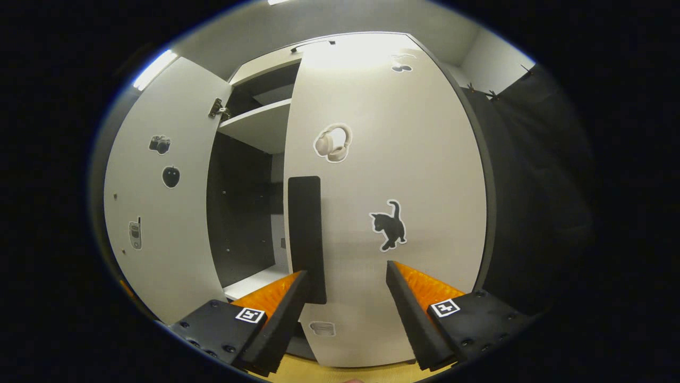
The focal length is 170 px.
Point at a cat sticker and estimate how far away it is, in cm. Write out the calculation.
Pixel: (388, 224)
Opposite edges: (372, 229), (403, 222)
Span in the image = √((403 − 372)² + (229 − 222)²) = 32 px
True span ≈ 3.4 cm
Distance from the camera = focal length × true span ÷ span in the image = 170 × 3.4 ÷ 32 = 18.1 cm
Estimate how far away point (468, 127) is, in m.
0.16
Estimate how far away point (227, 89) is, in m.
0.28
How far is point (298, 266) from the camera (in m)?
0.15
